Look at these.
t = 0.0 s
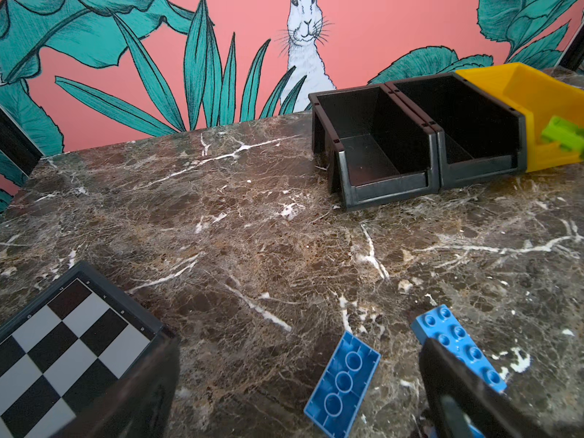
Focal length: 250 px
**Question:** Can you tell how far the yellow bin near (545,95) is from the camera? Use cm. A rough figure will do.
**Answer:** It's 36 centimetres away.

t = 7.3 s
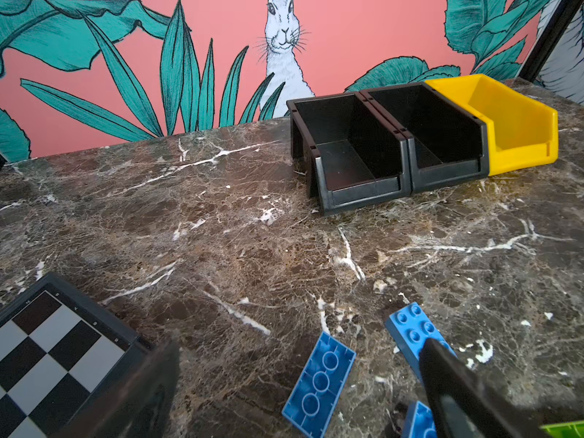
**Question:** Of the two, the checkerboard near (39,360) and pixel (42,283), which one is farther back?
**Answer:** Pixel (42,283) sits farther back.

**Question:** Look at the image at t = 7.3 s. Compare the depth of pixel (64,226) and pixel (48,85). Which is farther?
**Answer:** That would be pixel (48,85).

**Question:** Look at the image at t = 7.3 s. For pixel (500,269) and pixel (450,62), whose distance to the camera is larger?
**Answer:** Farther: pixel (450,62)

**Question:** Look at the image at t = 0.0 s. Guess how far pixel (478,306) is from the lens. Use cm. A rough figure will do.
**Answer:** I'd say 24 centimetres.

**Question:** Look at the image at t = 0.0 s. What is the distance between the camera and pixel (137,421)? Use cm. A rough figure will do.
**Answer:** Around 8 centimetres.

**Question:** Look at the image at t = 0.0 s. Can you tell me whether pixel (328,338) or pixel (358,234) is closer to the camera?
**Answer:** Pixel (328,338) sits closer.

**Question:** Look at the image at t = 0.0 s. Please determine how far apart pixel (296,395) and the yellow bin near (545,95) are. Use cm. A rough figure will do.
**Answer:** About 51 centimetres.

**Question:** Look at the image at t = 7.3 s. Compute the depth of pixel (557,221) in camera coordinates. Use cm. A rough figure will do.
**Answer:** Approximately 31 centimetres.

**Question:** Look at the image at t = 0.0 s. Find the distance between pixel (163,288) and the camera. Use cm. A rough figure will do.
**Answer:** About 27 centimetres from the camera.

